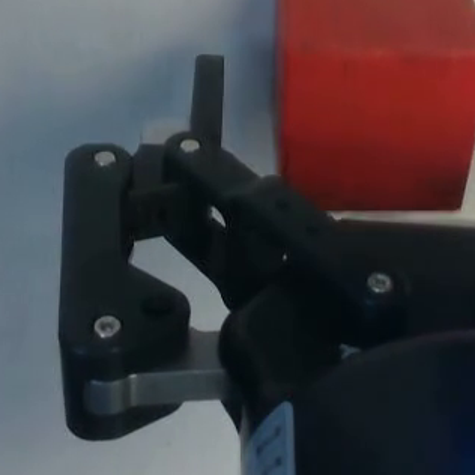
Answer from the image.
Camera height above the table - 237 millimeters.
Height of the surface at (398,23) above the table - 40 millimeters.
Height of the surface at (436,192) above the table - 51 millimeters.
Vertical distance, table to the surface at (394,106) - 52 millimeters.
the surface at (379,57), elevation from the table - 53 millimeters.
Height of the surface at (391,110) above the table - 52 millimeters.
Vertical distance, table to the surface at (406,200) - 51 millimeters.
